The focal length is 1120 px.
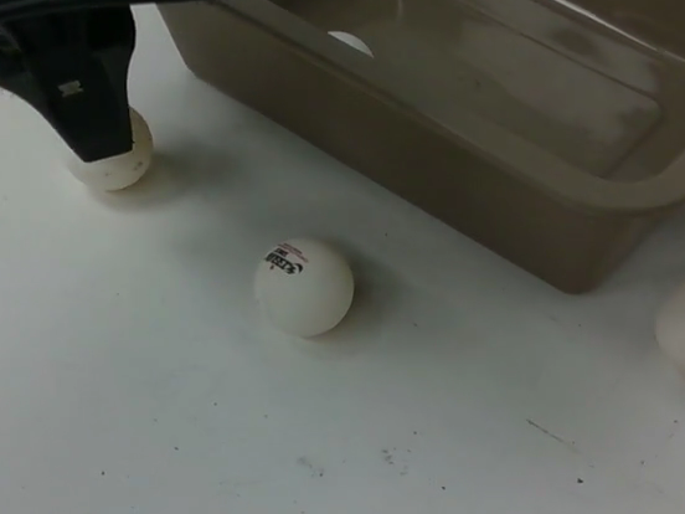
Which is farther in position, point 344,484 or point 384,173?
point 384,173

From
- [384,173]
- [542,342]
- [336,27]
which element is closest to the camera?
[542,342]

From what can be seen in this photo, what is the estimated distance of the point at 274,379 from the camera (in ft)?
1.468

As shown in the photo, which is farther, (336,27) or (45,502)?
(336,27)

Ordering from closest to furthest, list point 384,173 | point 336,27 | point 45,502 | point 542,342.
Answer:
point 45,502 → point 542,342 → point 384,173 → point 336,27

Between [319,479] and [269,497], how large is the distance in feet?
0.065

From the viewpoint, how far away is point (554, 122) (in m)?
0.548

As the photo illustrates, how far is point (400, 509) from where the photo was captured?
0.409m

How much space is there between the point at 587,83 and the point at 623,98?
0.020 meters

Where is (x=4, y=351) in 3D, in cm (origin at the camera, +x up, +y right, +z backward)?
(-3.9, -13.7, -45.7)

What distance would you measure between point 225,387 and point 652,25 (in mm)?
298

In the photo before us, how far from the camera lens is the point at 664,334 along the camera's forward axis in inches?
17.19

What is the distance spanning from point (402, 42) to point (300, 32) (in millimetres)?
150

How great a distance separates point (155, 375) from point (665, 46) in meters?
0.313

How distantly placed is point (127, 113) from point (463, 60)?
20.8 cm

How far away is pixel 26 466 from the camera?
422 mm

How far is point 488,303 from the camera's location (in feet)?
1.553

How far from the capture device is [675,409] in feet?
1.436

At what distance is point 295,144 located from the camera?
1.765 ft

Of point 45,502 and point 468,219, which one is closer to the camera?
point 45,502

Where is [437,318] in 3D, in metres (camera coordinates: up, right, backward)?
(-0.026, 0.040, -0.468)

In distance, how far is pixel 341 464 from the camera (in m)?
0.421

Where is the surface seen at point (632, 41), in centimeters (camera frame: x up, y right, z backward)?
(11.0, 14.9, -58.7)
